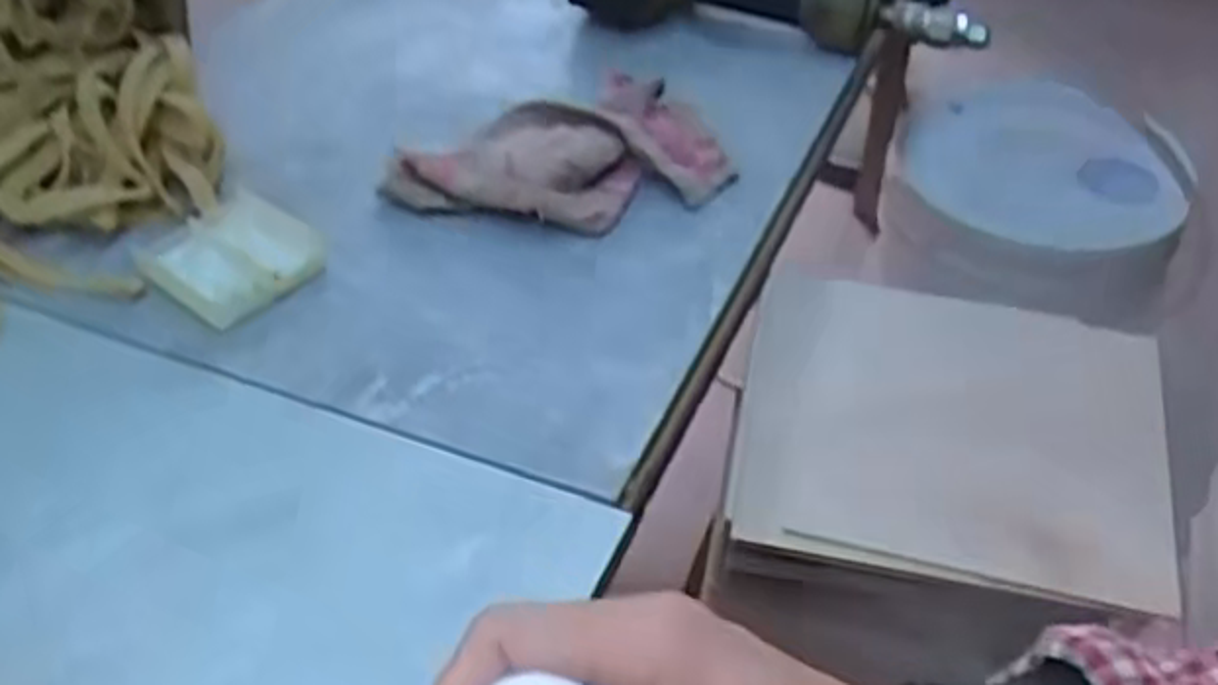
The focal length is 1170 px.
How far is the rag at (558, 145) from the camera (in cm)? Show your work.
Opposite edges: (386, 197), (690, 108)
Physical size ~ 17.1 cm
Size in the image = sqrt((690 - 386)**2 + (197 - 108)**2) = 317 px
Distance from the camera = focal length * physical size / size in the image = 1170 * 17.1 / 317 = 63.1 cm
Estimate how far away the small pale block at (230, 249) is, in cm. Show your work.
Opposite edges: (173, 297), (302, 221)
Physical size ~ 7.5 cm
Size in the image = sqrt((302 - 173)**2 + (297 - 221)**2) = 150 px
Distance from the camera = focal length * physical size / size in the image = 1170 * 7.5 / 150 = 58.5 cm
